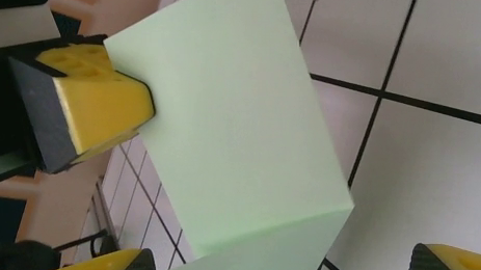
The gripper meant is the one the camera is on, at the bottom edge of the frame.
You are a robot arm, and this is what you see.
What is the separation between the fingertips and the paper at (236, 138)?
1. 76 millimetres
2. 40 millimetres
1

